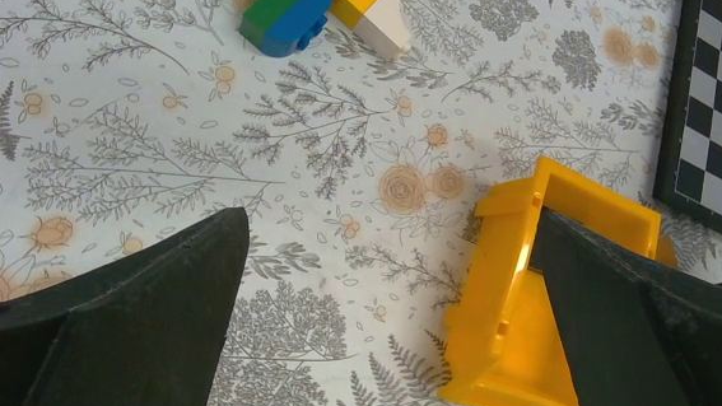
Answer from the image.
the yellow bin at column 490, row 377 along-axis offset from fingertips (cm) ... 2.7
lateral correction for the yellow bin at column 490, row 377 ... right
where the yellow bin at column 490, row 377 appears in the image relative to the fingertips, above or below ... below
